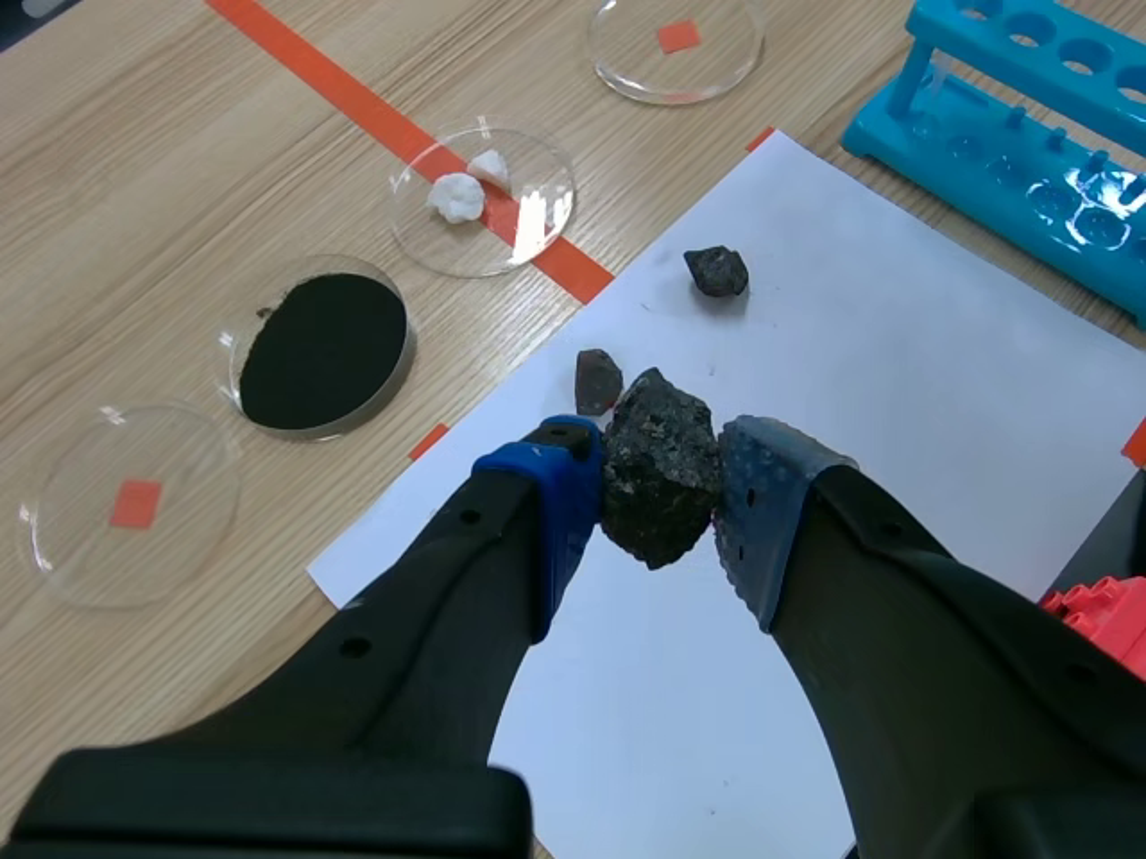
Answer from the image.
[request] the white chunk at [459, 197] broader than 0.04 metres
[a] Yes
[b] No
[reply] [b]
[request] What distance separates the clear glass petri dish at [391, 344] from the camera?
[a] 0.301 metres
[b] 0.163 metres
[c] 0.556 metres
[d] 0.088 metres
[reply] [a]
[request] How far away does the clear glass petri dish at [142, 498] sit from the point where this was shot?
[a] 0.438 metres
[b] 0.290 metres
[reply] [b]
